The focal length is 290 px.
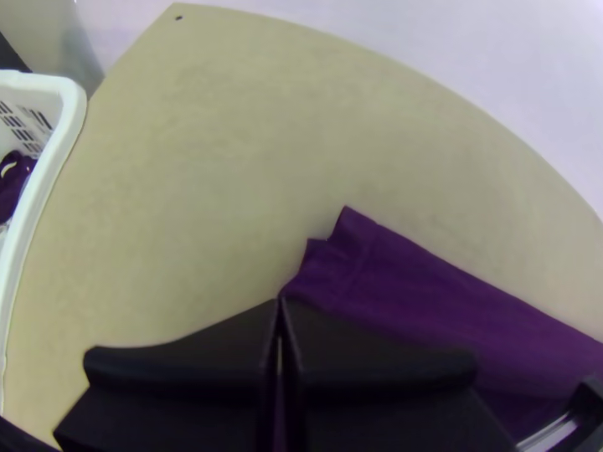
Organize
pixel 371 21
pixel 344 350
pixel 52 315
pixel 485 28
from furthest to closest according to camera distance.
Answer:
pixel 371 21, pixel 485 28, pixel 52 315, pixel 344 350

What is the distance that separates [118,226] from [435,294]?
0.207 meters

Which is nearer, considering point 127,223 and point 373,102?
point 127,223

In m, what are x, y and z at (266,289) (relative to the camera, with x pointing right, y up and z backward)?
(-0.019, -0.036, -0.160)

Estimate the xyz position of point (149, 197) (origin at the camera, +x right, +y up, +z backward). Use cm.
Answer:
(-9.4, 1.8, -16.1)

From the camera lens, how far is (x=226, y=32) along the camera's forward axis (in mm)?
203

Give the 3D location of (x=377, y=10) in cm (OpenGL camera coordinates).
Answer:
(10.0, 26.8, -27.7)

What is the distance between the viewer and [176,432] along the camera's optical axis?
0.102 feet

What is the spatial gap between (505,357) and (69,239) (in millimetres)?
327

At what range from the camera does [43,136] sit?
248 mm

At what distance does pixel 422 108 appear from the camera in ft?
0.693

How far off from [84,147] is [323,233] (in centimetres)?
18.2

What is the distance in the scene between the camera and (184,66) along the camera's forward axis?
188 millimetres

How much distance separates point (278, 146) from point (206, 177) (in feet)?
0.164

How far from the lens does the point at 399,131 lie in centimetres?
20.1

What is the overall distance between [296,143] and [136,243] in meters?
0.120

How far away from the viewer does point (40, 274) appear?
136 mm

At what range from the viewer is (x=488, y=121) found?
0.225 m

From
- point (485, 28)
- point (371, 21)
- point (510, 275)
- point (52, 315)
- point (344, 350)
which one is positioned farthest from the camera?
point (371, 21)

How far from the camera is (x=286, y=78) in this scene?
19.7 cm

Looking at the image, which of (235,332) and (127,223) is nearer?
(235,332)

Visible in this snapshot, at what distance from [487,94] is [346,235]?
34.7 cm
